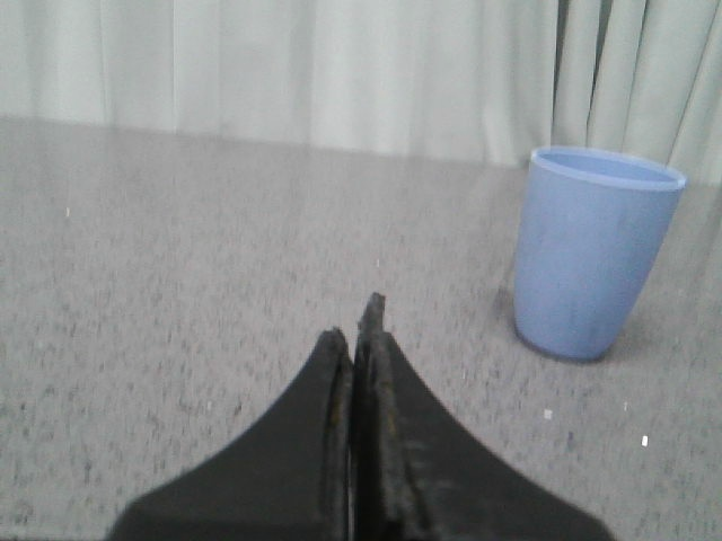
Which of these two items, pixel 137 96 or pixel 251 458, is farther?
pixel 137 96

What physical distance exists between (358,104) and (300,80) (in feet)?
0.276

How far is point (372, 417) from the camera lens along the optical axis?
92mm

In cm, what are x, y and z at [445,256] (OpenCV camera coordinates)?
(6.7, 0.9, 44.6)

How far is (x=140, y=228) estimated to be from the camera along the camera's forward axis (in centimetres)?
43.5

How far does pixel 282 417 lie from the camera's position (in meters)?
0.082

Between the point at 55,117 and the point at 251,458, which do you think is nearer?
the point at 251,458

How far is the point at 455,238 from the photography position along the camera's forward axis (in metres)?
0.488

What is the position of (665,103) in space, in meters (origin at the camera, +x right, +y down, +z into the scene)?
(0.420, -0.197, 0.773)

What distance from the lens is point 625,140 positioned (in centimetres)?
79.8

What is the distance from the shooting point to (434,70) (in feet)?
2.453

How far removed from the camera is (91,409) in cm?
23.8

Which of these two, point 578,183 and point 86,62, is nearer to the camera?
point 578,183

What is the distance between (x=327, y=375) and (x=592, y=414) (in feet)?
0.717

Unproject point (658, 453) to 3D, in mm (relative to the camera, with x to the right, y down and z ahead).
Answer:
(132, 93, 249)

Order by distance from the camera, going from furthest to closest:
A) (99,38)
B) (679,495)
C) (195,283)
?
(99,38) → (195,283) → (679,495)

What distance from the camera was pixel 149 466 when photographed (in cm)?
21.2

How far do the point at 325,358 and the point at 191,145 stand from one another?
25.58 inches

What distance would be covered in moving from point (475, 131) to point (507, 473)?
2.478 feet

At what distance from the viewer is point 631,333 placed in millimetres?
357

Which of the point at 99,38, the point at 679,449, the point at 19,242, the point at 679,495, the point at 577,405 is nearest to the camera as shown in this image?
the point at 679,495

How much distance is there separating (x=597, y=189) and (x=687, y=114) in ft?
2.073
